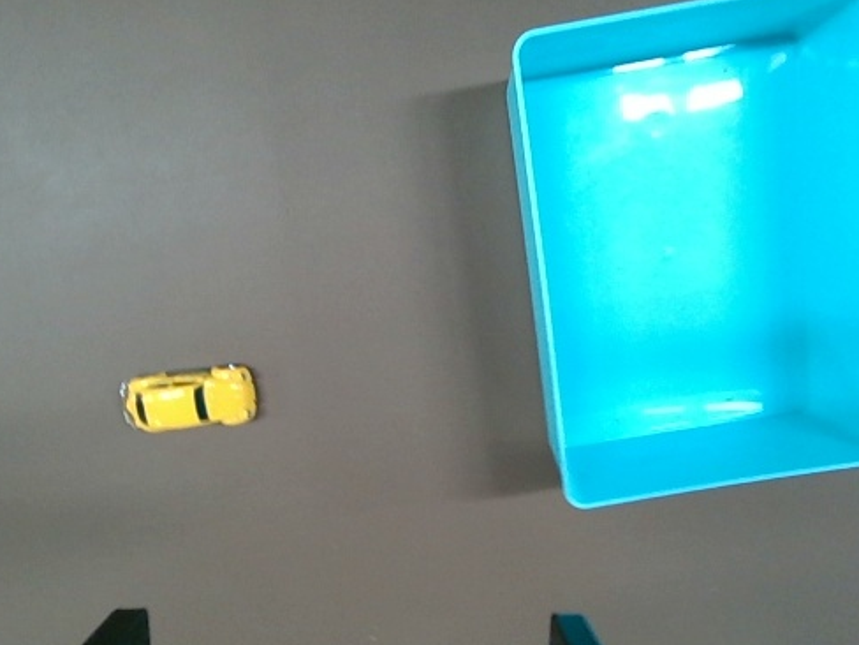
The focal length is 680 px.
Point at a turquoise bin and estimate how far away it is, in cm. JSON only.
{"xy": [712, 143], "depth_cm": 52.8}
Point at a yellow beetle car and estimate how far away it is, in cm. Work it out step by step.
Position in the image: (183, 399)
Edges: (123, 406), (255, 392)
Size in the image = sqrt((255 - 123)^2 + (406 - 392)^2) = 133 px
Physical size: about 11.2 cm
Distance from the camera = focal length * physical size / size in the image = 680 * 11.2 / 133 = 57.3 cm
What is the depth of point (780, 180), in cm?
53.4
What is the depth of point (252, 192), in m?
0.537
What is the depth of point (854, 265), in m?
0.492
